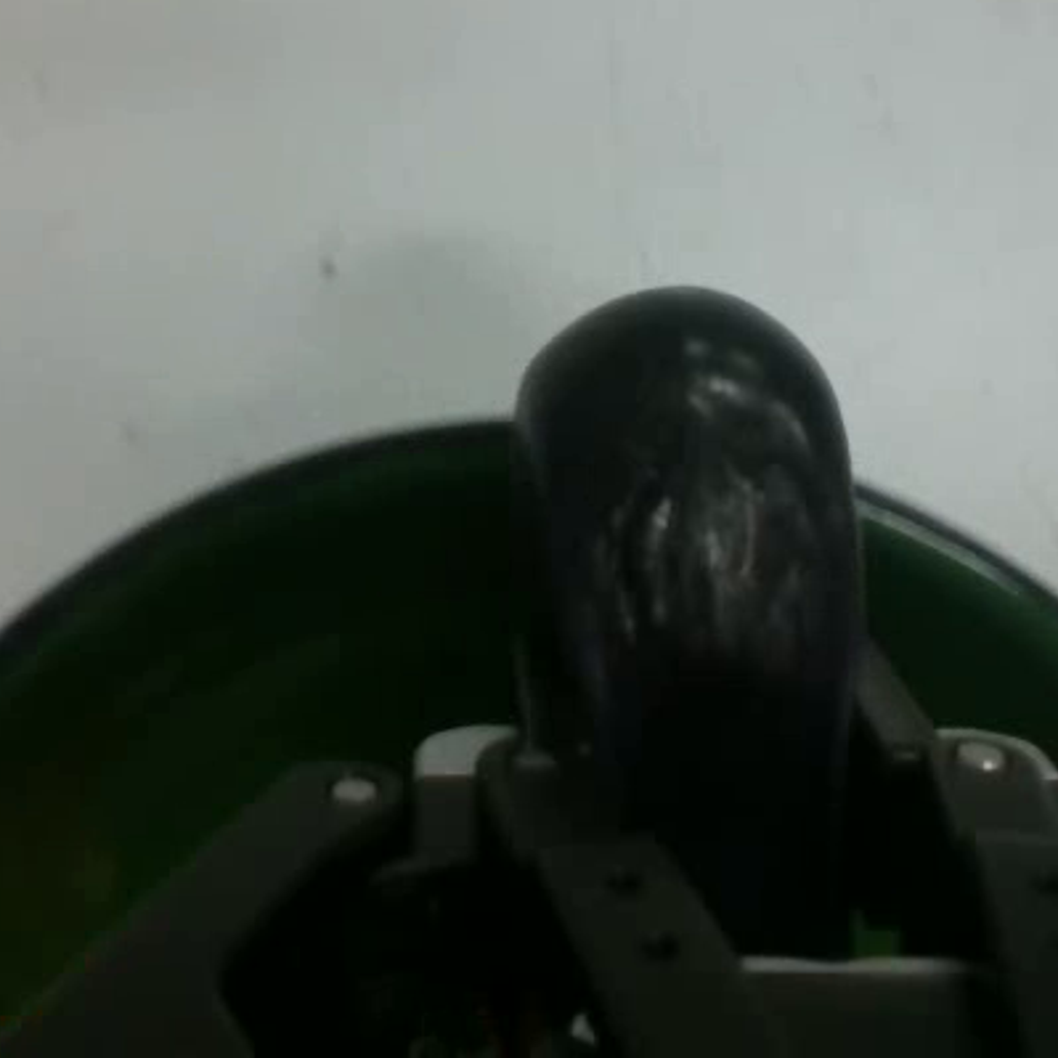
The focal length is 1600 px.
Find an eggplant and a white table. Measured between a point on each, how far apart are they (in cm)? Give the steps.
Eggplant: pixel (693, 552), depth ≈ 14.9 cm
White table: pixel (107, 107), depth ≈ 27.9 cm
Difference across the image ≈ 10.4 cm
Depth difference = 27.9 - 14.9 = 13.0 cm
Distance = √(difference across the image² + depth difference²) = √(10.4² + 13.0²) = 16.6 cm
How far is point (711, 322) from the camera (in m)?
0.159
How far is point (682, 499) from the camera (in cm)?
15.1
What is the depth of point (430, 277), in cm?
27.2
